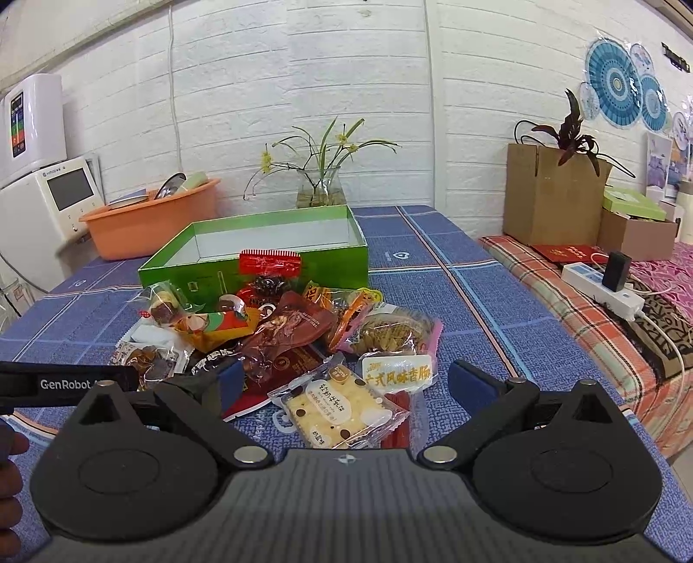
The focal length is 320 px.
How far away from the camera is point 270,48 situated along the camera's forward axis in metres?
0.626

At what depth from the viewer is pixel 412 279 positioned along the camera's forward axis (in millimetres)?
422

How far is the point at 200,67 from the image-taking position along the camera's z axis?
0.629 metres

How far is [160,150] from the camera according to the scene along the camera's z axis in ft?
2.347

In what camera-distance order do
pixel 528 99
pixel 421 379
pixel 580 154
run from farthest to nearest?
pixel 528 99
pixel 580 154
pixel 421 379

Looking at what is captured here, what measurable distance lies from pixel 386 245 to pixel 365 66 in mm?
473

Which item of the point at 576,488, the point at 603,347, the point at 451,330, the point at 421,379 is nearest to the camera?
the point at 576,488

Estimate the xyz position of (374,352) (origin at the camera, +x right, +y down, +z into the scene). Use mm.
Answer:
(23, 60, 269)

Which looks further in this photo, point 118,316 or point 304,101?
point 304,101

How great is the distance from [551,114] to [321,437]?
97.2 cm

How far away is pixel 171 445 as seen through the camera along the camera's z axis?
5.2 cm

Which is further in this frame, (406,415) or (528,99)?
(528,99)

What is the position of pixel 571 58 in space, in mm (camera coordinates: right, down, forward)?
(670, -666, 609)

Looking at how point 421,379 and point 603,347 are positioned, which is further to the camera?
point 603,347

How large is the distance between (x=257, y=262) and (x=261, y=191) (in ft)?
1.696

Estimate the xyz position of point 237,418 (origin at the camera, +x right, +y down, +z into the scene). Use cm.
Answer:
(-8.6, 10.7, 22.5)

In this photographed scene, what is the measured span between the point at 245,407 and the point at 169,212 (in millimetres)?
471

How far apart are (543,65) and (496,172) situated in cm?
37.8

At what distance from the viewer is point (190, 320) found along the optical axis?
25.4 cm

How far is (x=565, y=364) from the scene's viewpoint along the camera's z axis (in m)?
0.245

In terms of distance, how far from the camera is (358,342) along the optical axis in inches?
10.56

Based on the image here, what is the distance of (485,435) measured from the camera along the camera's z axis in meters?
0.061

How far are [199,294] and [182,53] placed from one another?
70.7 cm
